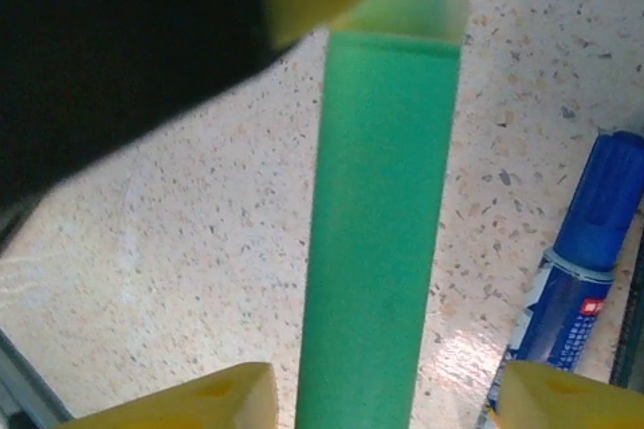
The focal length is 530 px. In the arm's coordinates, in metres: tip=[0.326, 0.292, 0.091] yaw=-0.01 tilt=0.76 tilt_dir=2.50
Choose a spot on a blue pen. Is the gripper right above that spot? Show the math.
Blue pen: pixel (572, 255)
Where the gripper would land: (386, 388)
Offset right in the picture ≈ 0.012 m
Offset up in the picture ≈ 0.017 m
Picture right, in the arm's axes = (cos(yaw), sin(yaw)) = (cos(-0.01), sin(-0.01)) = (1.000, -0.010)
Picture up, in the arm's axes = (-sin(yaw), cos(yaw)) = (0.010, 1.000)
Move = offset right * picture right + offset up * picture up = 0.012 * (1.000, -0.010) + 0.017 * (0.010, 1.000) = (0.012, 0.017) m
New position = tip + move = (0.326, 0.292) + (0.012, 0.017) = (0.338, 0.309) m
Length of the move = sqrt(0.012^2 + 0.017^2) = 0.021 m
Lined up (within 0.02 m)? 0.021 >= 0.02, so no
